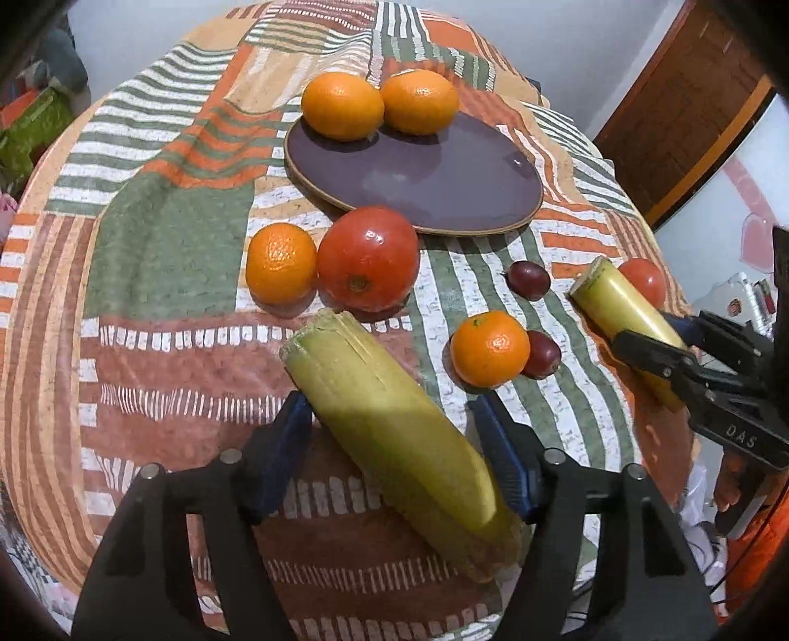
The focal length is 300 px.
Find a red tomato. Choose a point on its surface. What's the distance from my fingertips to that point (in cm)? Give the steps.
Where the fingertips would meet: pixel (395, 397), depth: about 13.1 cm
Red tomato: pixel (368, 254), depth: about 11.5 cm
Ahead = object depth - fingertip depth = 11.5 - 13.1 = -1.6 cm
Right of the fingertips: about -1.0 cm
Down from the fingertips: about -5.9 cm
Total distance = sqrt(ahead^2 + right^2 + down^2) = sqrt((-1.6)^2 + (-1.0)^2 + (-5.9)^2) = 6.2 cm
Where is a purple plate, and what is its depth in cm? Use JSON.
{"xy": [461, 181], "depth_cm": 20.4}
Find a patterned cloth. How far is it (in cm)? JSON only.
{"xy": [141, 350], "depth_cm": 10.6}
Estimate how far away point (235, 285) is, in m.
0.13
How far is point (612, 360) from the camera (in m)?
0.14
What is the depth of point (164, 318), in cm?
11.6
